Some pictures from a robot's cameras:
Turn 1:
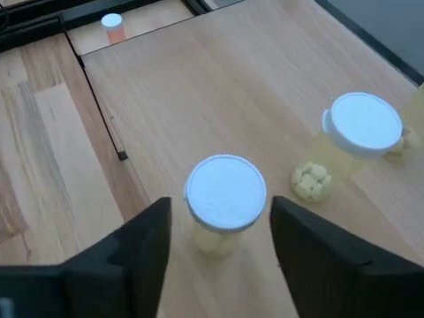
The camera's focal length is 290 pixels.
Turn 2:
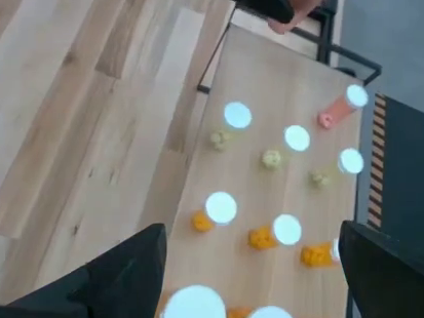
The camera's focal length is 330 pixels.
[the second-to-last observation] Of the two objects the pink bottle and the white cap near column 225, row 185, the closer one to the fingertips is the white cap.
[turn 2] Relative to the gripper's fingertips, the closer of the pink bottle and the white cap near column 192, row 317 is the white cap.
